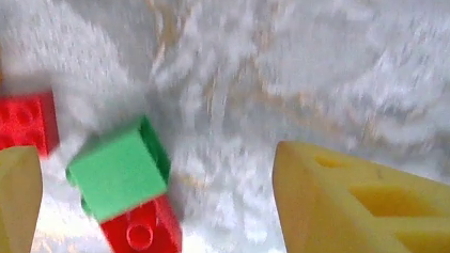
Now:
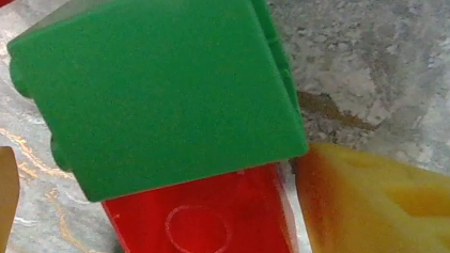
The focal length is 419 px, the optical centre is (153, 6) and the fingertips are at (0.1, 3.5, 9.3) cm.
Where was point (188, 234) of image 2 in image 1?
[136, 237]
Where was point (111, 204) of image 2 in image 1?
[104, 226]
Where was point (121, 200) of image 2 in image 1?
[108, 224]
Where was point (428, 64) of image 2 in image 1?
[221, 158]
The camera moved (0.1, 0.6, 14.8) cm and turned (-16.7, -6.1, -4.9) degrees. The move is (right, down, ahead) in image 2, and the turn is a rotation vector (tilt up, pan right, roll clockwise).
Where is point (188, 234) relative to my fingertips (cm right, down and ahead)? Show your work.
Same point in image 1: (136, 237)
Lens distortion: small
Without the rotation = (136, 237) rotated by (16.7, 6.1, 4.9) degrees = (168, 96)
Parallax in y = 96 − 234 = -138 px
Pixels from centre = 96 − 6 = 90 px
Depth = (focal length × move down − pixels from centre × move ahead) ÷ parallax = (419 × 0.6 − 90 × 14.8) ÷ (-138) = (251.4 − 1332) ÷ (-138) = -1080.6 ÷ (-138) = 7.8 cm
Right of the camera = (x − centre x) × depth ÷ focal length = (188 − 153) × 7.8 ÷ 419 = 0.7 cm
Down from the camera = (y − centre y) × depth ÷ focal length = (234 − 6) × 7.8 ÷ 419 = 4.2 cm
From the fingertips = (right, down, depth) − fingertips = (0.7, 4.2, 7.8) − (0.1, 3.5, 9.3) = (0.6, 0.7, -1.5) cm
Would closing now pinch that exact spot? yes
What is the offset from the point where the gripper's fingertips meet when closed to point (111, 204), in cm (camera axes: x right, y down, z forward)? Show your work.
Same point in image 1: (104, 226)
Lens distortion: small
Without the rotation = (104, 226) rotated by (16.7, 6.1, 4.9) degrees = (140, 84)
Parallax in y = 84 − 204 = -120 px
Pixels from centre = 84 − 6 = 78 px
Depth = (focal length × move down − pixels from centre × move ahead) ÷ parallax = (419 × 0.6 − 78 × 14.8) ÷ (-120) = (251.4 − 1154.4) ÷ (-120) = -903 ÷ (-120) = 7.5 cm
Right of the camera = (x − centre x) × depth ÷ focal length = (111 − 153) × 7.5 ÷ 419 = -0.8 cm
Down from the camera = (y − centre y) × depth ÷ focal length = (204 − 6) × 7.5 ÷ 419 = 3.5 cm
From the fingertips = (right, down, depth) − fingertips = (-0.8, 3.5, 7.5) − (0.1, 3.5, 9.3) = (-0.9, 0.0, -1.8) cm
Would closing now pinch that exact spot? yes
